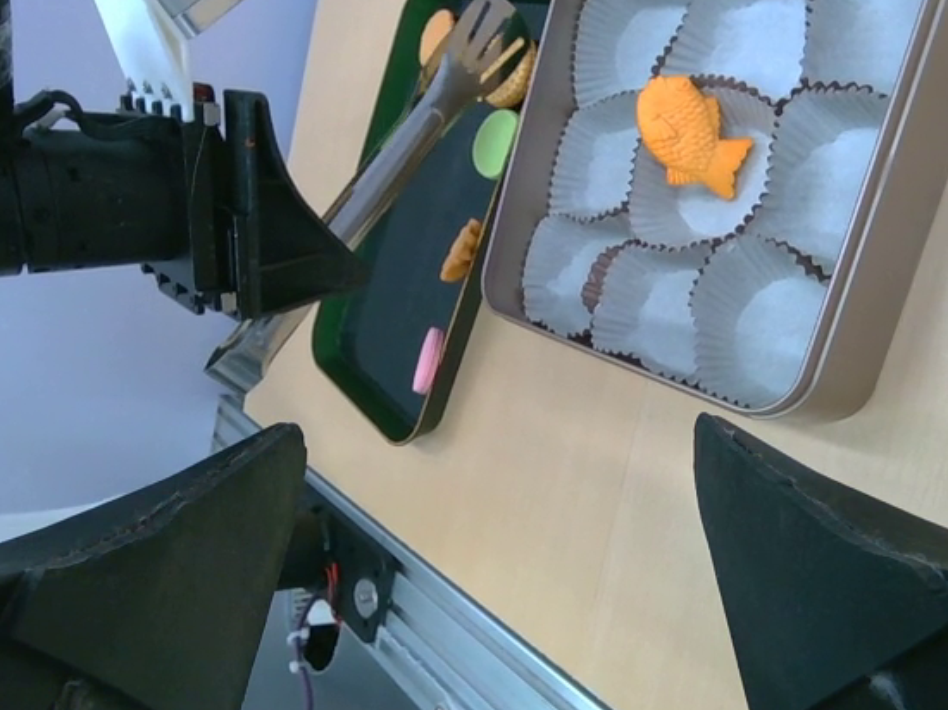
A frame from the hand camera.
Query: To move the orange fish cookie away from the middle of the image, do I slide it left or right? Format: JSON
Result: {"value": "right"}
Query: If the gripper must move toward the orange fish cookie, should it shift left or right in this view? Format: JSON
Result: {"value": "right"}
